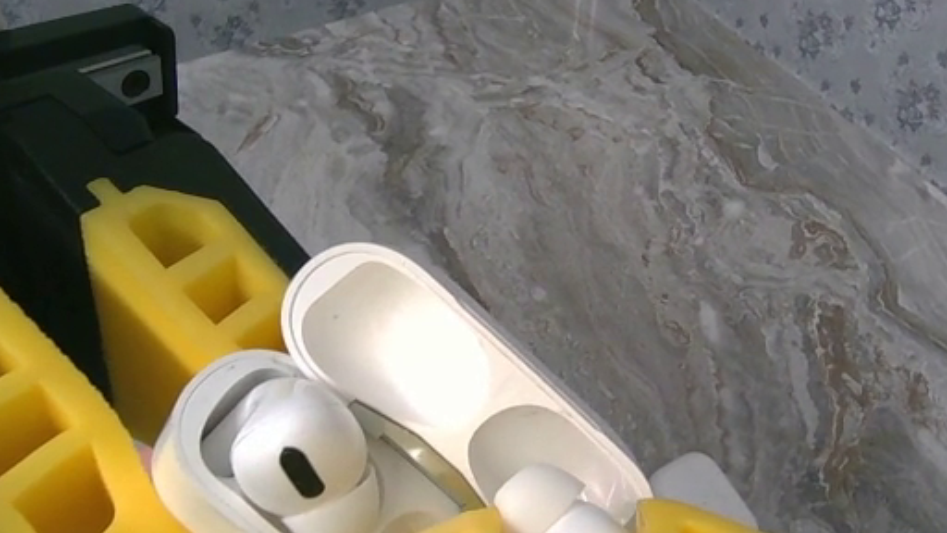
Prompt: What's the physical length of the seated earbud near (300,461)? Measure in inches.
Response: 0.9 inches.

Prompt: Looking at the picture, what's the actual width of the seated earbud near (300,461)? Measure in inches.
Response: 0.6 inches.

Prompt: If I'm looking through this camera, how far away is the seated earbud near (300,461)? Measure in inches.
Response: 3.3 inches.

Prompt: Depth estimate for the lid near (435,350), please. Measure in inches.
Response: 3.8 inches.

